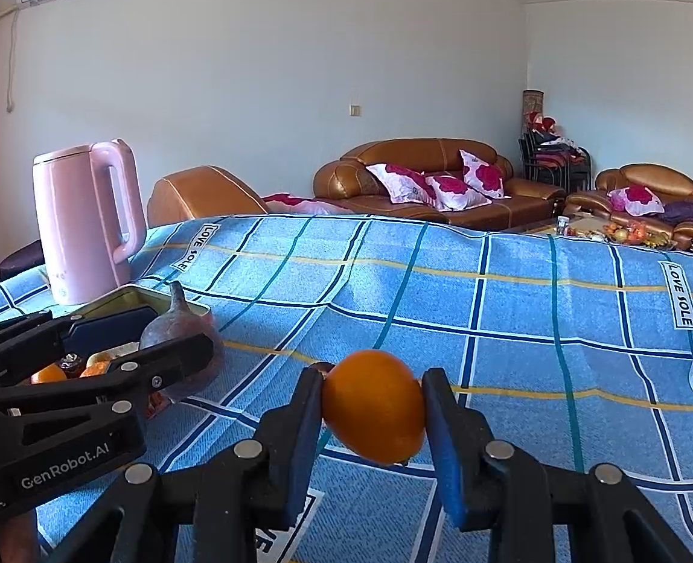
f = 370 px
Prompt: distance camera pixel x=425, y=251
(Unit: cm) Leave out the unit.
Response: 41

Prompt: Calculate the distance from pixel x=415, y=107 to pixel x=670, y=164. (Unit: cm) Leave out the unit.
Response: 269

Prompt: Q: distance between pixel x=619, y=162 and pixel x=425, y=251 in cm? Leave out the unit.
Response: 399

Prompt: Pixel x=375, y=440 from pixel x=562, y=268, distance in cm? Leave out the unit.
Response: 33

